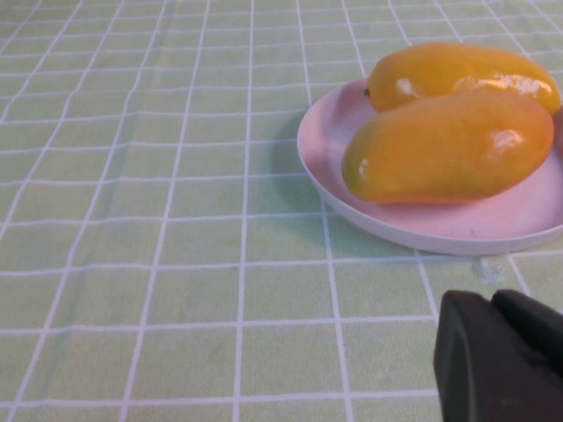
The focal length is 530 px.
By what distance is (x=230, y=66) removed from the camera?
0.462 metres

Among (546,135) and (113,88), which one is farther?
(113,88)

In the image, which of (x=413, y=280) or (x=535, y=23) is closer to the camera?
(x=413, y=280)

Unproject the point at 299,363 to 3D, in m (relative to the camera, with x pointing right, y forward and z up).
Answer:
(0.010, 0.242, -0.066)

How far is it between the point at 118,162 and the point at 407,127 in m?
0.196

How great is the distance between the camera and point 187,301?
10.69 inches

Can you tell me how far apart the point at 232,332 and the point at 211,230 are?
0.074 meters

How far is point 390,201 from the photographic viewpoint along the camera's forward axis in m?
0.293

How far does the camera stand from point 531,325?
93 millimetres

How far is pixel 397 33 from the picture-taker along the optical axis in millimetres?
492

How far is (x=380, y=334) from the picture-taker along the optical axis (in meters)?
0.251

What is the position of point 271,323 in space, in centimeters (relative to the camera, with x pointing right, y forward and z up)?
(-0.3, 25.9, -5.2)

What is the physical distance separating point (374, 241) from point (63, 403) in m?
0.174

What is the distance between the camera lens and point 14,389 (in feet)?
0.788

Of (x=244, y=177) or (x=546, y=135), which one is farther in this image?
(x=244, y=177)

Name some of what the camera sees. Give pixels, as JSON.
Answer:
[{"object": "pink plate", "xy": [422, 229]}]

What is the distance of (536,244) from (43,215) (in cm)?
28.5

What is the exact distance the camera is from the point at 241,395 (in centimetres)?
23.2
